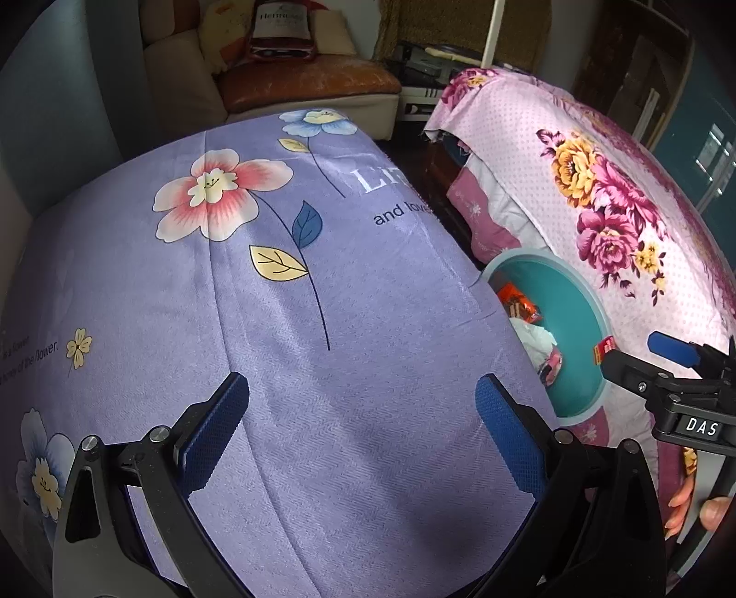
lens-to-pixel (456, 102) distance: 22.1 inches
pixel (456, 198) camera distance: 27.8 inches
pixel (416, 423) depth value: 6.5 inches
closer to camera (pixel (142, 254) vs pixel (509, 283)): pixel (142, 254)
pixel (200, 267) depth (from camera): 8.3 inches
